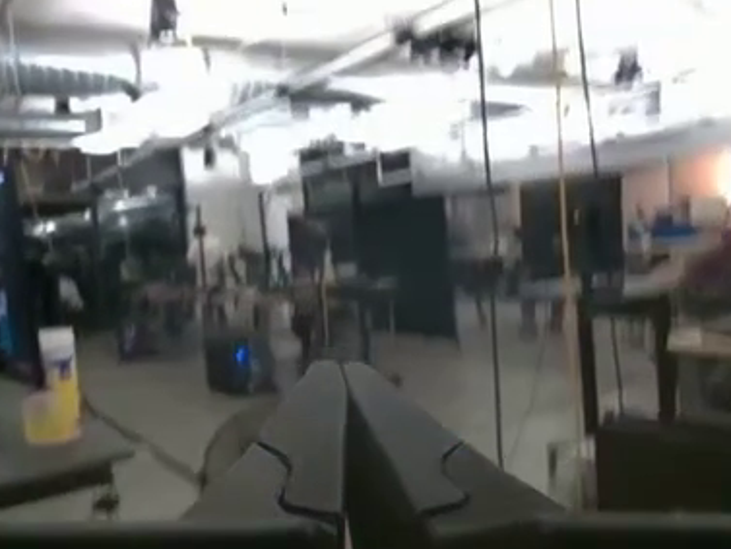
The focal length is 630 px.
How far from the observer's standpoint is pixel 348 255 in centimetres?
539.3

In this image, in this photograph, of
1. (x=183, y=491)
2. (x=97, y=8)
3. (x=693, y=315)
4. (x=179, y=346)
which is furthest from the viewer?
(x=179, y=346)

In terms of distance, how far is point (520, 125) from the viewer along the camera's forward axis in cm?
483.3

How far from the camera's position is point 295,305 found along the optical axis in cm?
547.4

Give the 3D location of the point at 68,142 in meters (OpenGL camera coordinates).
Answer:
(-2.568, 1.145, -5.154)

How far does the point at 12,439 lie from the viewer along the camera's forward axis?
1.14m

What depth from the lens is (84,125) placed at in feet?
17.10

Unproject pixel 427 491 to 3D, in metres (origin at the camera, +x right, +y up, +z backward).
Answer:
(0.006, -0.022, -0.065)

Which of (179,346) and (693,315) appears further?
(179,346)

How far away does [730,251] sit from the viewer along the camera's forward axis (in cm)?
274.3

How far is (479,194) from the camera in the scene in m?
5.13

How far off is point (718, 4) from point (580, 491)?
10.428 ft

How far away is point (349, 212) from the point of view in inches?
211.33

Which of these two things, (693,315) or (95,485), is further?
(693,315)

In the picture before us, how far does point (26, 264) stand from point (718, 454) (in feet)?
7.11

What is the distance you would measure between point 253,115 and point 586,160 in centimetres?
267.1

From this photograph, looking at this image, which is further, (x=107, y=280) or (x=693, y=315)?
(x=107, y=280)

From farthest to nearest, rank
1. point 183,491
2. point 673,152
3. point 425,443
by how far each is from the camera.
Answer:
1. point 673,152
2. point 183,491
3. point 425,443

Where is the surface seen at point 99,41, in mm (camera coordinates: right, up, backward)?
(-1963, 1722, -4432)

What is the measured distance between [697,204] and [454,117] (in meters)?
1.80

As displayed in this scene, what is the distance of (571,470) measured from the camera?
3472 mm

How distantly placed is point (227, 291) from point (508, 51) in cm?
298.2

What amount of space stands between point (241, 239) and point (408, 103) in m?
1.81
